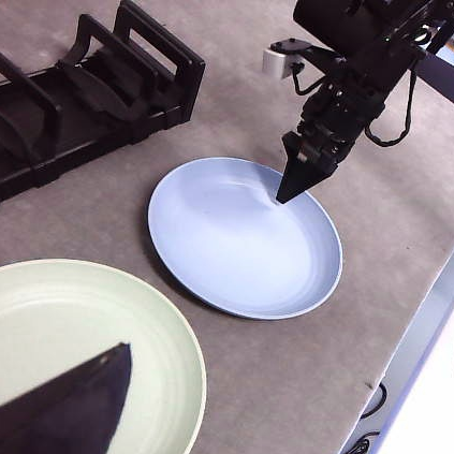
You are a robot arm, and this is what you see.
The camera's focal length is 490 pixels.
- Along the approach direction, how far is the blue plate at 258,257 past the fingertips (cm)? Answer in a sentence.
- Projected onto the approach axis, the distance from the fingertips to the blue plate at 258,257 comes to 34.7 cm.
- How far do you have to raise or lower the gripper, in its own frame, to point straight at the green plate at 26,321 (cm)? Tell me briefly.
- Move the gripper 9.8 cm down.
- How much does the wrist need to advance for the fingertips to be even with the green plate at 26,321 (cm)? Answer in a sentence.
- Projected onto the approach axis, the distance from the fingertips to the green plate at 26,321 comes to 20.6 cm.
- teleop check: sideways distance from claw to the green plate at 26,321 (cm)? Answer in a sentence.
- The horizontal offset in the image from the tool tip to the green plate at 26,321 is 19.8 cm to the left.
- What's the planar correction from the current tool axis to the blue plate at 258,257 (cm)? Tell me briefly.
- It's 3.8 cm to the left and 9.9 cm down.
